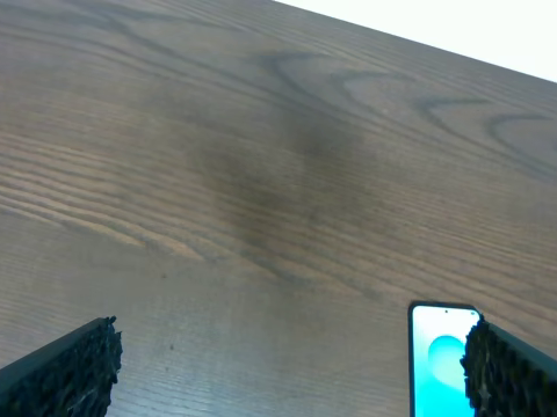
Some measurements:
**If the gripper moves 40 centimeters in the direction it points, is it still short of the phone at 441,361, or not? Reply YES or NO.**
NO

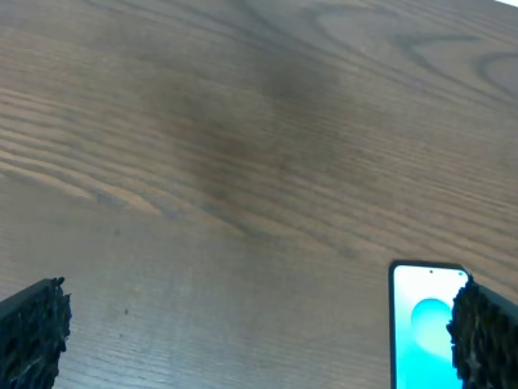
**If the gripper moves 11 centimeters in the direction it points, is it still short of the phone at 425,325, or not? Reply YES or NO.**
YES

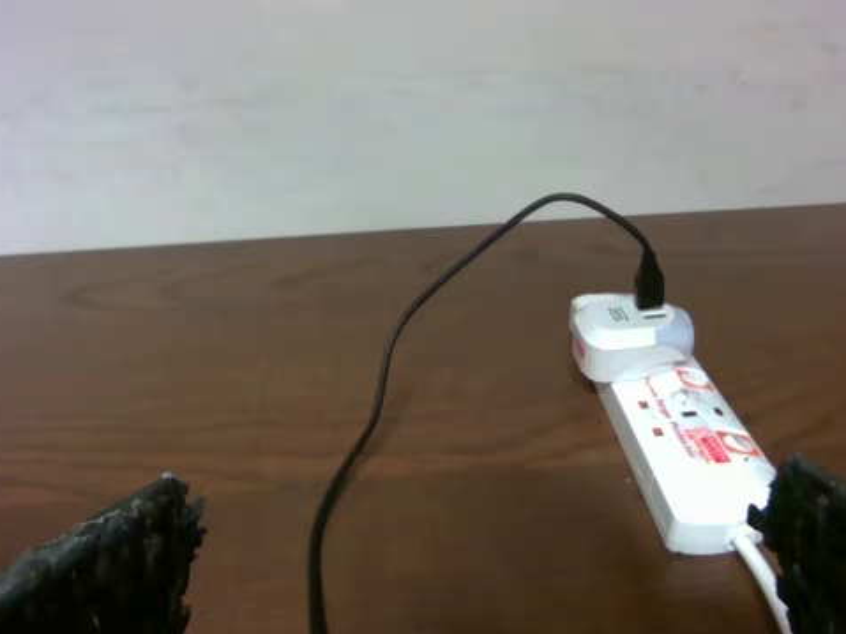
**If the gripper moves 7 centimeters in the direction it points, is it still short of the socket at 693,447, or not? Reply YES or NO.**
YES

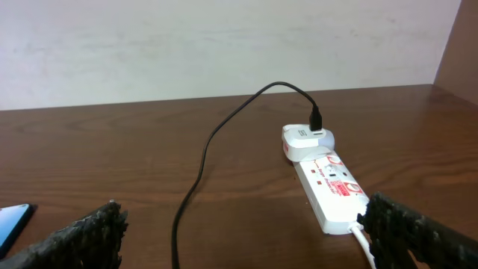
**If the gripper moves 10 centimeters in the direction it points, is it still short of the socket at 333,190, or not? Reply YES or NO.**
YES

